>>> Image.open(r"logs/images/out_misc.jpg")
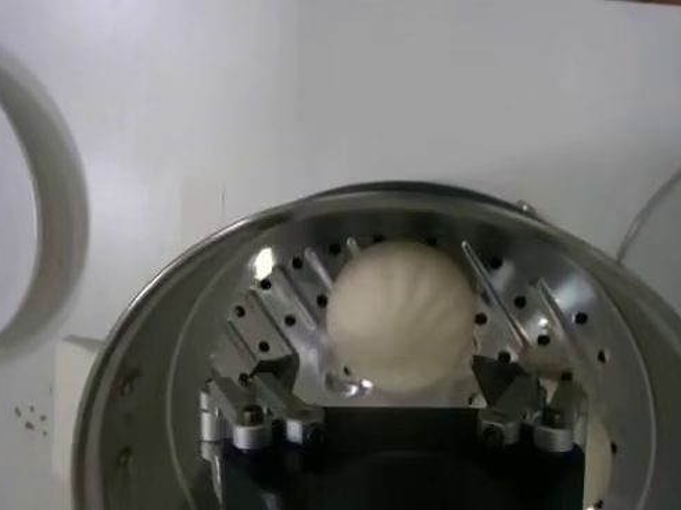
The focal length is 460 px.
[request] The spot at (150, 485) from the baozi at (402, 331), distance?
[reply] 0.174 m
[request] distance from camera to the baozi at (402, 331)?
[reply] 0.205 m
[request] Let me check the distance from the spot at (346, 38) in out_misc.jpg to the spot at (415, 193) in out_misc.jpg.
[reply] 0.247 m
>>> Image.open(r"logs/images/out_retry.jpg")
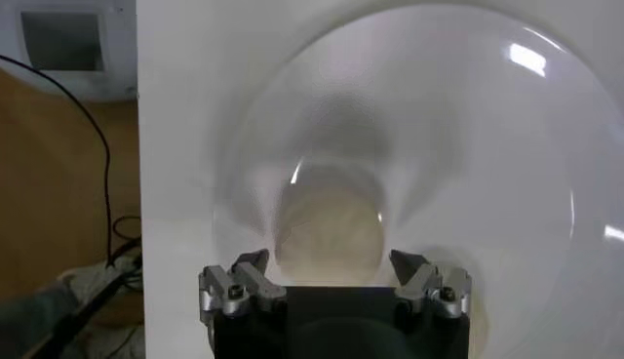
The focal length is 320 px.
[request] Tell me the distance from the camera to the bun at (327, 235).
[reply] 0.252 m
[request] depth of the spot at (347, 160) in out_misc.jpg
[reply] 0.384 m
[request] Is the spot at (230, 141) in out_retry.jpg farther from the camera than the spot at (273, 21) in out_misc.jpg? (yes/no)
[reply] no
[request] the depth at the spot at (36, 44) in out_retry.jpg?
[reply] 0.712 m
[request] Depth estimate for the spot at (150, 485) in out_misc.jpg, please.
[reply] 0.260 m
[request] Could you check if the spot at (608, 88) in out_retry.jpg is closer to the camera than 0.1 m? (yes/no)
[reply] no
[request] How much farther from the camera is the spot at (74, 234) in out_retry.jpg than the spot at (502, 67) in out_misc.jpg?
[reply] 0.629 m
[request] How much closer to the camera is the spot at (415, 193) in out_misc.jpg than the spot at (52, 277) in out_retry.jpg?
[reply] 0.823 m
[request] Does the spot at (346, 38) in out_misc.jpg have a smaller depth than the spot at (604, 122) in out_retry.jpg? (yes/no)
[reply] no
